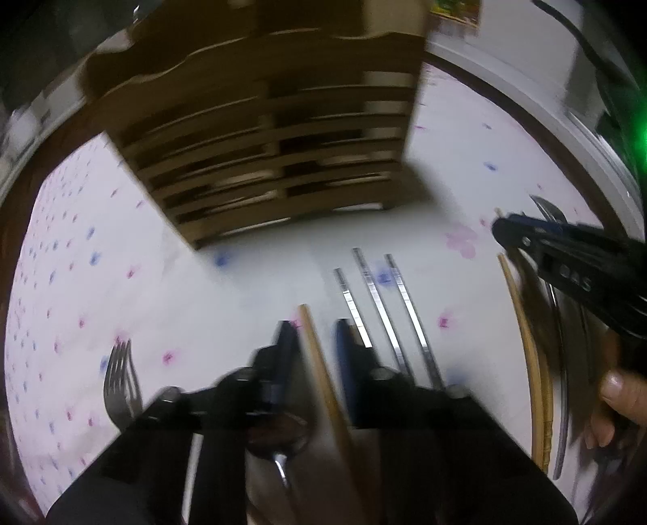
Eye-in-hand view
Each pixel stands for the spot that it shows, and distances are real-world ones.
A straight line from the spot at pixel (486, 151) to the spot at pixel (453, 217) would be 0.123 m long.
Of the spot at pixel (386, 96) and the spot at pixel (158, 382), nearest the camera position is the spot at pixel (386, 96).
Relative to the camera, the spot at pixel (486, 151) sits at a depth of 0.193 m.
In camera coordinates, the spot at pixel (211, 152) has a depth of 0.098 m.
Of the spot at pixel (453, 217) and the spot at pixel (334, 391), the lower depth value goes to the spot at pixel (334, 391).
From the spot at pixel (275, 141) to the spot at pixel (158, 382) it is 0.142 m.
